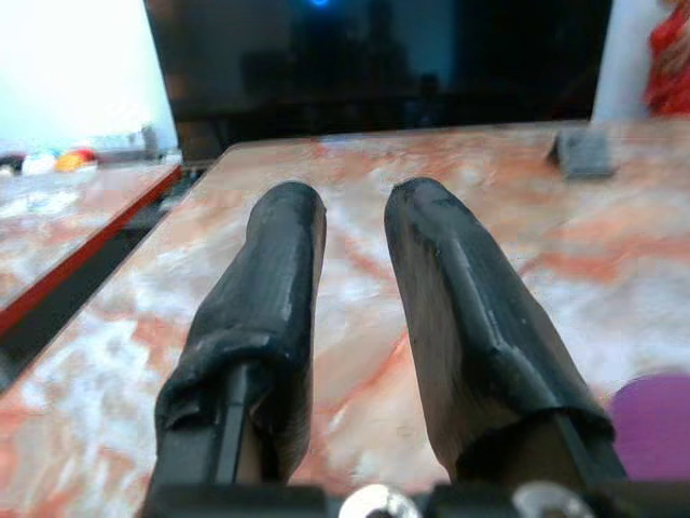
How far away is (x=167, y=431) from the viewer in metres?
0.06

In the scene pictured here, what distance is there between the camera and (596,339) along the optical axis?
312mm

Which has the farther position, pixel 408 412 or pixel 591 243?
pixel 591 243

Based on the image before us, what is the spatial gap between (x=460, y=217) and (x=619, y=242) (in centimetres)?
46.4

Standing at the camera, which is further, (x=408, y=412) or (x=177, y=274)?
(x=177, y=274)

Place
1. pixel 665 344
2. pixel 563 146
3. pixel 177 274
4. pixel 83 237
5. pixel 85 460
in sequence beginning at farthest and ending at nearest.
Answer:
pixel 563 146, pixel 83 237, pixel 177 274, pixel 665 344, pixel 85 460

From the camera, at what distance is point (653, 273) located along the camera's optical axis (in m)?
0.39

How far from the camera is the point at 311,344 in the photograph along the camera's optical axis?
66 millimetres

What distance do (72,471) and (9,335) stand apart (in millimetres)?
240

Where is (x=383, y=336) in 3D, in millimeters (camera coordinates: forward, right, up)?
(324, 29, -61)

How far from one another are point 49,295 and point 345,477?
0.40 metres

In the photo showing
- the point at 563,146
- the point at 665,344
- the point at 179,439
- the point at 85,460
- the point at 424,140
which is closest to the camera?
the point at 179,439

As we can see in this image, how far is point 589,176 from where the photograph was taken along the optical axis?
2.000 ft

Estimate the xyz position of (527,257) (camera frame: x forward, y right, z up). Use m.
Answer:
(0.428, 0.183, -0.003)

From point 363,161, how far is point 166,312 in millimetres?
495

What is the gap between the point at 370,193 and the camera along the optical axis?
0.61m

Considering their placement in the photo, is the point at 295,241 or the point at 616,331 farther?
the point at 616,331

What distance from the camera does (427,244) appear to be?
72 mm

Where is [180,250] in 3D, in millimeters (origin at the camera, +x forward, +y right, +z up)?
(478, -181, 4)

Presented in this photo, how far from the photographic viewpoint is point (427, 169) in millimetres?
704

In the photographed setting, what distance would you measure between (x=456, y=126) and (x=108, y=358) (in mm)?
998

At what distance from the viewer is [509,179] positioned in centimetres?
62.8

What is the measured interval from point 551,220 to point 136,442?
466mm
